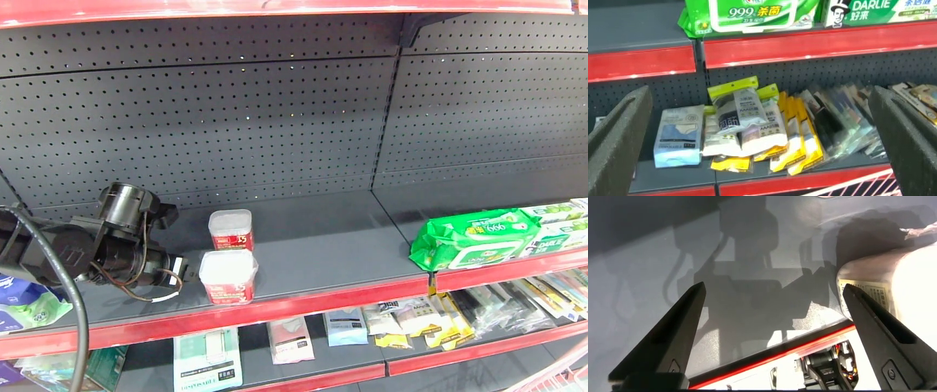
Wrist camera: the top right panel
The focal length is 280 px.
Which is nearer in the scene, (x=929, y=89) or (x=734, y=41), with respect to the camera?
(x=734, y=41)

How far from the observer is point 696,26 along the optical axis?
38.3 cm

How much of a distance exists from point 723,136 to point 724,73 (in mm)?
193

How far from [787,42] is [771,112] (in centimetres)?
40.3

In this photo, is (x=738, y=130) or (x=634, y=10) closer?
(x=634, y=10)

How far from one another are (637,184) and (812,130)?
491 millimetres

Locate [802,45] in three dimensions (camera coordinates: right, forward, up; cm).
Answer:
(6.0, 43.3, 7.9)

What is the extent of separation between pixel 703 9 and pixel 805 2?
0.437ft

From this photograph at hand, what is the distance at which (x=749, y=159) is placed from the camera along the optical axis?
76.1 cm

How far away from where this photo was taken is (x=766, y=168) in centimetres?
75.6

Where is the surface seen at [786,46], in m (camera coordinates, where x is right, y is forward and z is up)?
(0.036, 0.427, 0.077)

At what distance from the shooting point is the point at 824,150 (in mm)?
774

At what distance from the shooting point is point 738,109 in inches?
30.36

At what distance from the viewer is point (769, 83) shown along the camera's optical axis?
2.973 ft

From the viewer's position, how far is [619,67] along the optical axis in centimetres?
38.6

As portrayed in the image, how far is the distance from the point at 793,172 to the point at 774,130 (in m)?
0.120

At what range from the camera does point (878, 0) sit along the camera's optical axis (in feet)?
1.415

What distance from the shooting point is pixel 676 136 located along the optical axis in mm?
748

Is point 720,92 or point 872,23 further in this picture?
point 720,92

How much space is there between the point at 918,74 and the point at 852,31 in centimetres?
69.2

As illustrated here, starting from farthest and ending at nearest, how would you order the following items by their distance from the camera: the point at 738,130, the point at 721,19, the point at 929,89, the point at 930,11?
1. the point at 929,89
2. the point at 738,130
3. the point at 930,11
4. the point at 721,19

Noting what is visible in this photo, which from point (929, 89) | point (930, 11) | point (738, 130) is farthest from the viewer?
point (929, 89)

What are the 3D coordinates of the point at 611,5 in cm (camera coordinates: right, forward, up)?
(-26.8, 48.4, 16.5)
